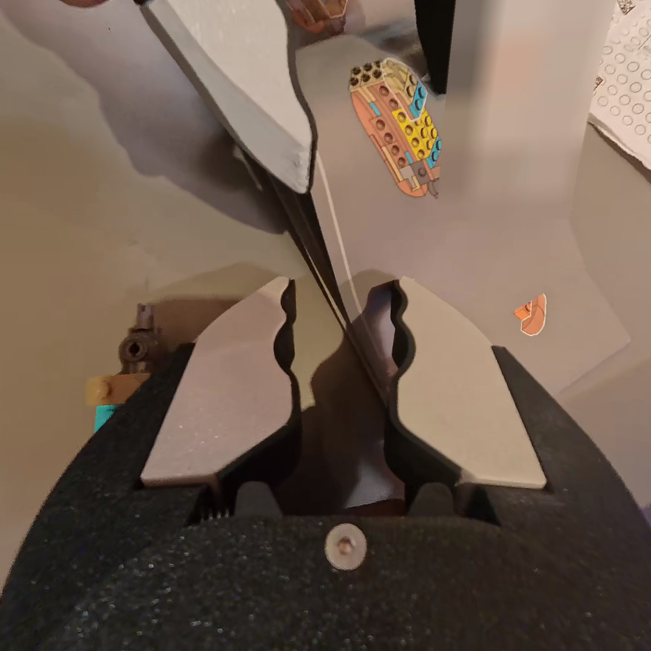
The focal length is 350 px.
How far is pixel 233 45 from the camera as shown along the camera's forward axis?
7.2 centimetres

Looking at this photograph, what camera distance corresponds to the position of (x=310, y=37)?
14.2 cm

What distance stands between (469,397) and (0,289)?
168 millimetres

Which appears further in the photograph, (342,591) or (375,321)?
(375,321)

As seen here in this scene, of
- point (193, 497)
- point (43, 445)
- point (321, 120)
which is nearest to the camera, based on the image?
point (193, 497)

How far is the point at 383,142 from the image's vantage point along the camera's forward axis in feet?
0.376

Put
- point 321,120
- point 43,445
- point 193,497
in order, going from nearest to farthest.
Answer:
point 193,497, point 321,120, point 43,445

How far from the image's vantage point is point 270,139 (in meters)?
0.090

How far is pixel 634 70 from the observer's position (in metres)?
0.183

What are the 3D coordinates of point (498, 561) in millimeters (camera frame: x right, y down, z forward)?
(24, 33, 49)

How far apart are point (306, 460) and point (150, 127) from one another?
15.9 centimetres

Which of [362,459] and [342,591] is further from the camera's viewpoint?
[362,459]

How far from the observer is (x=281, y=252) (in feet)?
0.504

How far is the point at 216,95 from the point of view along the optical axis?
0.079 m

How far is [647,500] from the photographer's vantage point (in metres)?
0.153

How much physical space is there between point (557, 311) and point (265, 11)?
0.168 meters

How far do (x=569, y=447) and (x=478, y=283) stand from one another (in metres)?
0.106

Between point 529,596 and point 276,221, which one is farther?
point 276,221

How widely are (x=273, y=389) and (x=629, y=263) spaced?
0.669 ft

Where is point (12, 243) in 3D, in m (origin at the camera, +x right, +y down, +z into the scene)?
(-0.120, -0.032, 0.141)

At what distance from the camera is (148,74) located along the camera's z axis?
16.1 cm

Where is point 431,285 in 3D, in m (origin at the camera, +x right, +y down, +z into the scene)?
(0.048, -0.018, 0.151)

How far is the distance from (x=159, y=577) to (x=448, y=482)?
0.048 meters
